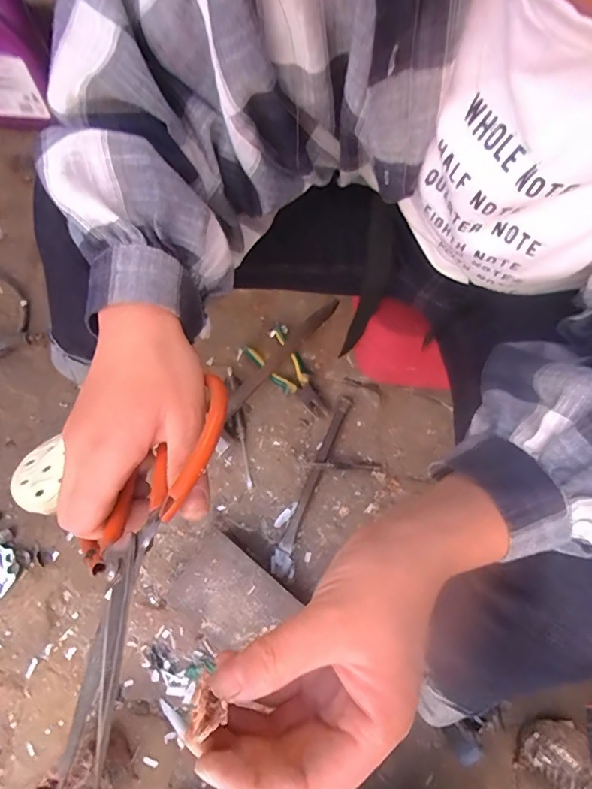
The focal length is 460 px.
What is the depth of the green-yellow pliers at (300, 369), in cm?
83.4
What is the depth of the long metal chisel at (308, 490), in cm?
77.8
